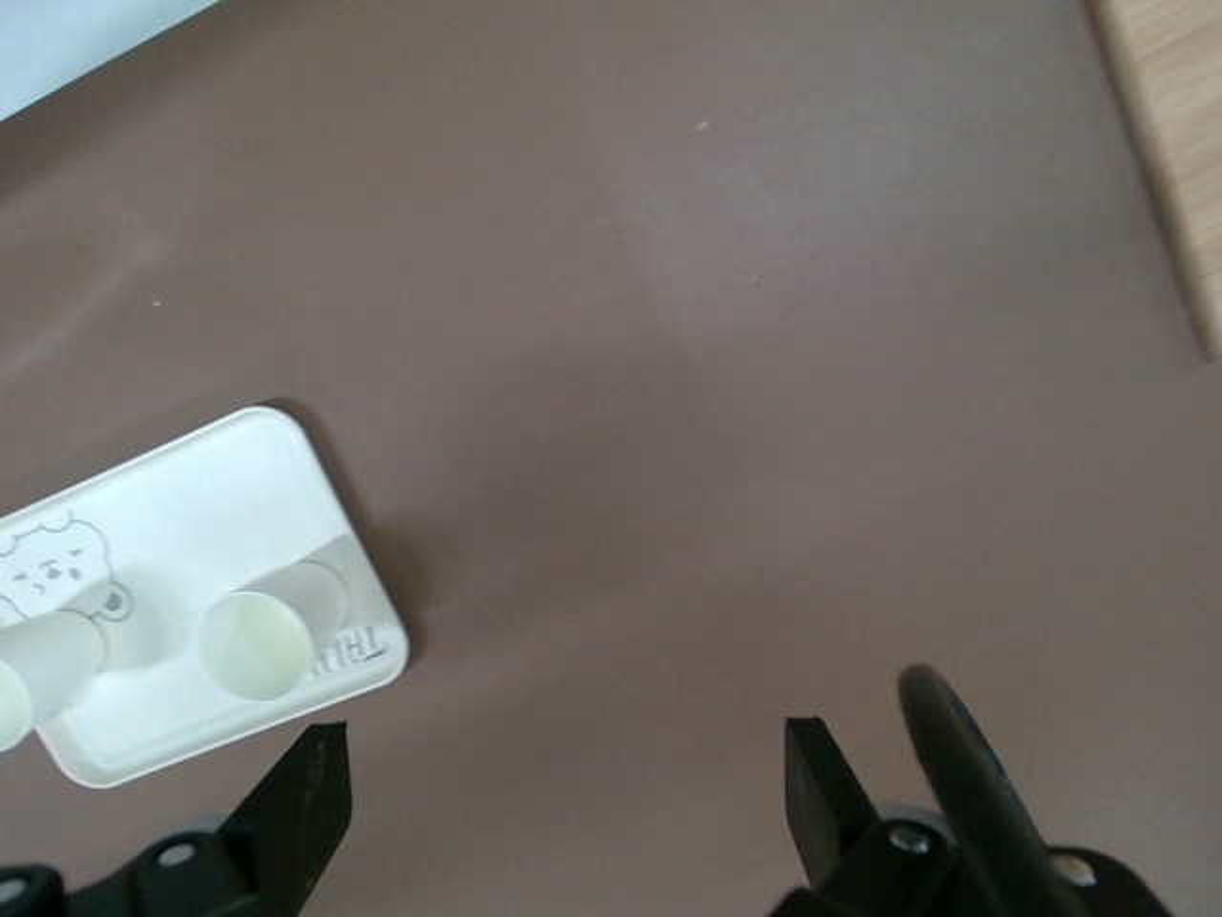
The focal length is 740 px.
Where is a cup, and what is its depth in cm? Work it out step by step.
Location: (260, 639)
Edge pixels: (208, 670), (347, 597)
Span in the image = sqrt((347 - 208)^2 + (670 - 597)^2) = 157 px
Physical span: about 10.1 cm
Distance from the camera = focal length * physical span / span in the image = 740 * 10.1 / 157 = 47.6 cm
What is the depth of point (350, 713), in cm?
56.0
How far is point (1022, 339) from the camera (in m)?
0.470
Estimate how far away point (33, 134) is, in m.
0.485
